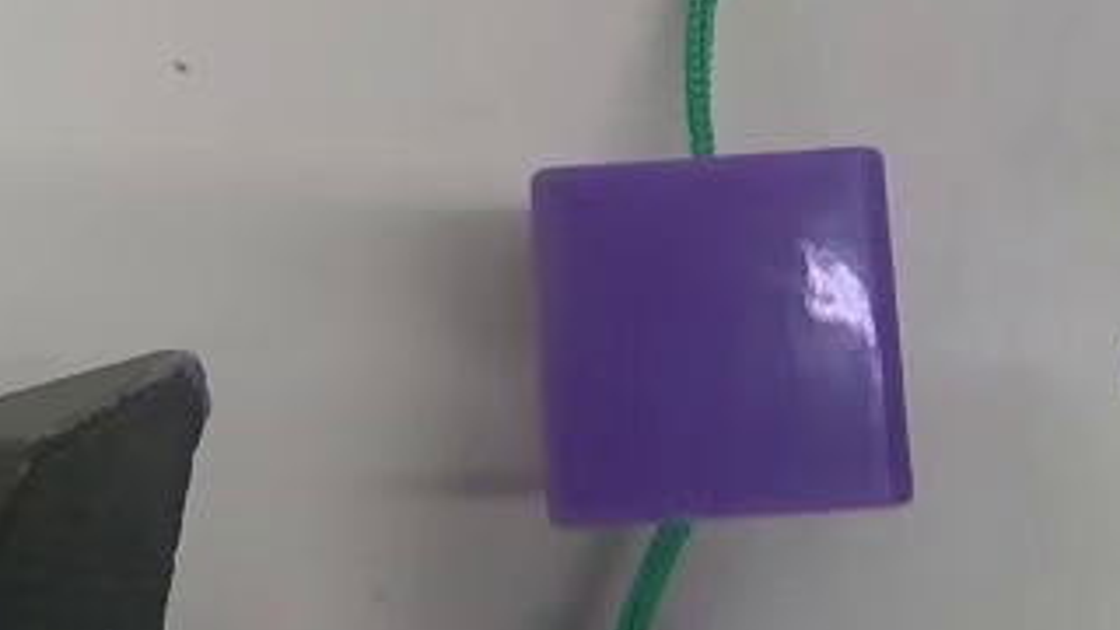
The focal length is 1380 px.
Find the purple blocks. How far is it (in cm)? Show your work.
Location: (719, 341)
Edges: (541, 351), (897, 326)
Span in pixels = sqrt((897 - 541)^2 + (351 - 326)^2) = 357 px
True span: about 2.6 cm
Distance from the camera = focal length * true span / span in pixels = 1380 * 2.6 / 357 = 10.1 cm
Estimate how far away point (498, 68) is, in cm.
12.9
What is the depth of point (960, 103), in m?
0.131
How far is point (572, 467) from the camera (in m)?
0.101
